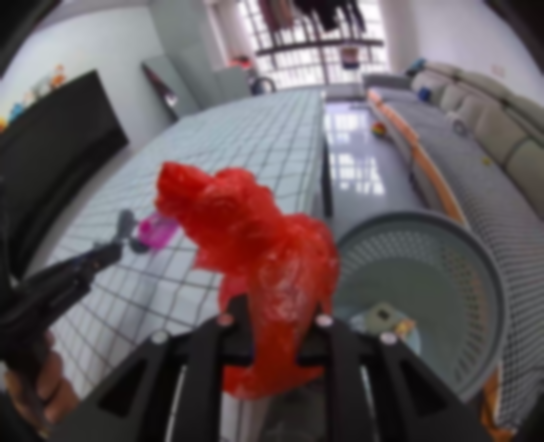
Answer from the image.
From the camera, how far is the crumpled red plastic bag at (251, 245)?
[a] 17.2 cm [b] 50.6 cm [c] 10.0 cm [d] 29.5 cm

c

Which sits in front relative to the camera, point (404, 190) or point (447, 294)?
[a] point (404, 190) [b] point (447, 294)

b

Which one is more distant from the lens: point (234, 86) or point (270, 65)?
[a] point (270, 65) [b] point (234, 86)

a

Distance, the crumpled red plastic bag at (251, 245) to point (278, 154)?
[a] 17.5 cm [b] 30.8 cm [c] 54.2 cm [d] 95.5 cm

b

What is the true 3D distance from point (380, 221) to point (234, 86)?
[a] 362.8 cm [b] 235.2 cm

b

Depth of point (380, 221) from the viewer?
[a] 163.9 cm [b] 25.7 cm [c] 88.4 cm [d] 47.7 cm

b

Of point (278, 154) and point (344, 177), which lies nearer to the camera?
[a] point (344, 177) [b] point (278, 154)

b

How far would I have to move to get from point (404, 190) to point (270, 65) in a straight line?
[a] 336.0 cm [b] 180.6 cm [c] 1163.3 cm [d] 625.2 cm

a

